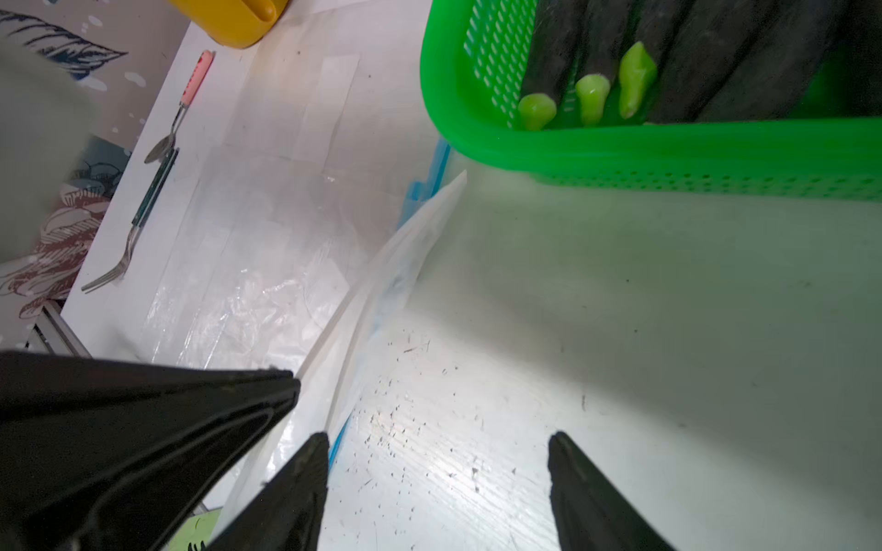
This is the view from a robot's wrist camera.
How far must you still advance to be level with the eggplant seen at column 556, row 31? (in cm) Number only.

19

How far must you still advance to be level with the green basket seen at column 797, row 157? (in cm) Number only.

4

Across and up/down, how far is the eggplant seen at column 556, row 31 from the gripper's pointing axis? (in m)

right: 0.08, up: 0.13

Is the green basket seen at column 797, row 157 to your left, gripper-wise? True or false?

False.

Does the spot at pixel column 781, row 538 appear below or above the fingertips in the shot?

Below.

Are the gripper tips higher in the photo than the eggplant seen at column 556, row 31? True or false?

False.

